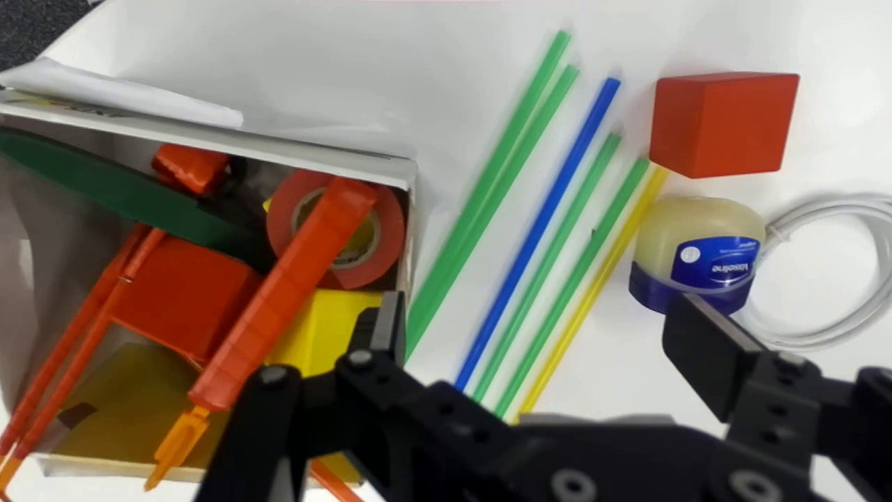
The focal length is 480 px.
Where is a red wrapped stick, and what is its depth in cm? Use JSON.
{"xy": [286, 293], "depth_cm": 22.0}
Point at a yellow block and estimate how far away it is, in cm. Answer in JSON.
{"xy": [334, 321], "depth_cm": 24.0}
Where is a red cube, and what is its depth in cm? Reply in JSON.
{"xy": [725, 125], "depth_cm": 24.2}
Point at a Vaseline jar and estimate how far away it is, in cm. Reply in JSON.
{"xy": [697, 252], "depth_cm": 27.7}
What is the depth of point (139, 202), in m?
0.215
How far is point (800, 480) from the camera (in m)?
0.069
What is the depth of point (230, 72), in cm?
26.7
